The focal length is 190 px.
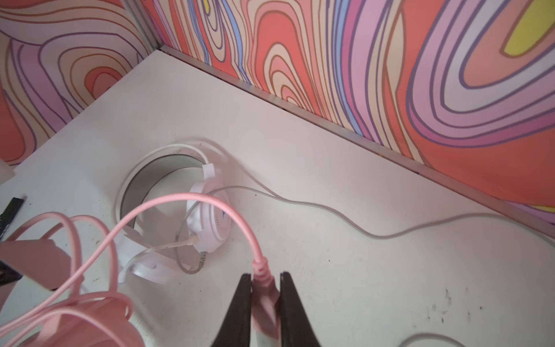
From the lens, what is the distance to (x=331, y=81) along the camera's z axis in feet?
1.19

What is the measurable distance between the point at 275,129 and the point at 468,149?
322 millimetres

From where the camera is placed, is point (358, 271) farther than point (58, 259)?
Yes

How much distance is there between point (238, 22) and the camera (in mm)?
392

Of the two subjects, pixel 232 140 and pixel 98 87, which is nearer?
pixel 232 140

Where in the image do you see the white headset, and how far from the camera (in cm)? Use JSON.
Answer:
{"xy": [207, 221], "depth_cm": 25.1}

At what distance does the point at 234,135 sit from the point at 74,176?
0.35 m

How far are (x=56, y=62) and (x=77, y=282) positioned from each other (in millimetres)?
580

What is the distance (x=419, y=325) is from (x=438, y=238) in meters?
0.12

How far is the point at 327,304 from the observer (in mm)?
277

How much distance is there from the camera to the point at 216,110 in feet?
1.48

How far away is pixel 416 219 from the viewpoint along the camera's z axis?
0.31 m

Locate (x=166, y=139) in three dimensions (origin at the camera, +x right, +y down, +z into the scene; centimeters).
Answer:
(-22.0, -6.9, 43.0)

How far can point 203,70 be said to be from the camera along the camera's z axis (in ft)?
1.77

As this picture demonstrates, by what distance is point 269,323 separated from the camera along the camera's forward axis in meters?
0.08

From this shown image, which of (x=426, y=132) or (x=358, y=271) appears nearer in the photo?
(x=358, y=271)

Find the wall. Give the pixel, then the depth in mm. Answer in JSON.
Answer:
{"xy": [390, 60], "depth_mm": 283}

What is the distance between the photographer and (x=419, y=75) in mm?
276

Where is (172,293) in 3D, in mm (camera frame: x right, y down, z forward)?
(-145, 174, 302)
